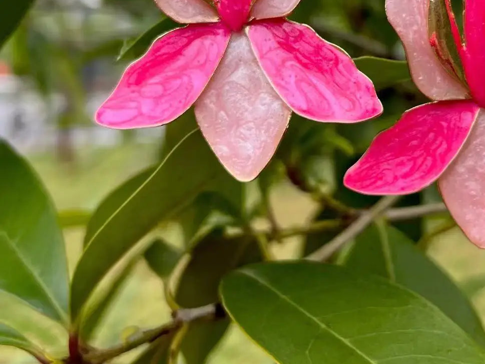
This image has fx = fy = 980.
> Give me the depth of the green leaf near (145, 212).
184 mm, roughly.
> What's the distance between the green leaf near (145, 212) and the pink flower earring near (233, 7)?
I'd say 52 mm.
